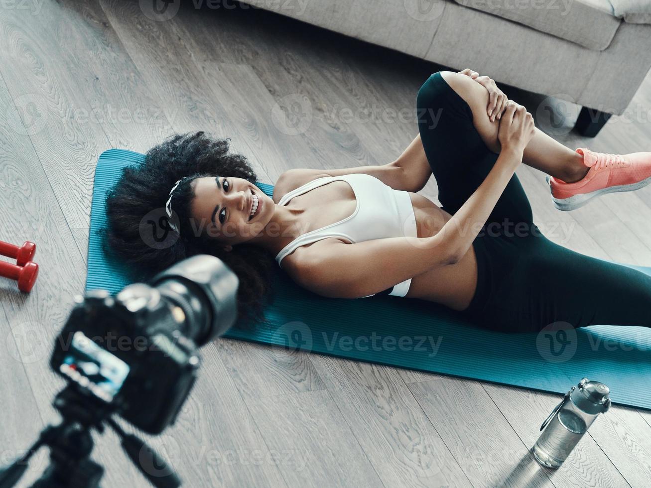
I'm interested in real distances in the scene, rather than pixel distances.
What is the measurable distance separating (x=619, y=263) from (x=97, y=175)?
164cm

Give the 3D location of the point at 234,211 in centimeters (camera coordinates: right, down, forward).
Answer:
(-21, -7, 153)

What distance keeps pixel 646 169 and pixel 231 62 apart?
5.05 feet

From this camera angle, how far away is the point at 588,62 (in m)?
2.64

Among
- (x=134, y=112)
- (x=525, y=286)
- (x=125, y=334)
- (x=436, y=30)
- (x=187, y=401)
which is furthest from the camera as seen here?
(x=436, y=30)

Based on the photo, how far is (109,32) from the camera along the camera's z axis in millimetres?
2524

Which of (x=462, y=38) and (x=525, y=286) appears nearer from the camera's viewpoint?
(x=525, y=286)

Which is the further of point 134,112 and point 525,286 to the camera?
point 134,112

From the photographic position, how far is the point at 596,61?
2.64 metres

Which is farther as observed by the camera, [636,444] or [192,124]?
[192,124]

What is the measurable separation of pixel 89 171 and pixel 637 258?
1741 mm

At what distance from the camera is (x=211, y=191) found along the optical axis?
1525 millimetres

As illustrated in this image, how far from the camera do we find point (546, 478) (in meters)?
1.43

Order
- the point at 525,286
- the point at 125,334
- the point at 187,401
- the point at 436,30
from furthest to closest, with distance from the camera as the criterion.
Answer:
the point at 436,30 > the point at 525,286 > the point at 187,401 > the point at 125,334

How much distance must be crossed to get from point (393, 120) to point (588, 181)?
3.21ft

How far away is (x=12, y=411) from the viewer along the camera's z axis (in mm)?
1271

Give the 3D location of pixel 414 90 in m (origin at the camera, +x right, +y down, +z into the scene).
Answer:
(0.37, -0.64, 2.81)

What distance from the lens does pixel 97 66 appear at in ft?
7.67

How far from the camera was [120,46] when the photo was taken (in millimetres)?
2473

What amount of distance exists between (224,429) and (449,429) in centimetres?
49

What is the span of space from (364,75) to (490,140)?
4.13 feet

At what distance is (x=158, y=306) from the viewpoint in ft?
2.24

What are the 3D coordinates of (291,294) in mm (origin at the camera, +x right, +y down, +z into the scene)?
(-87, 127, 1708)
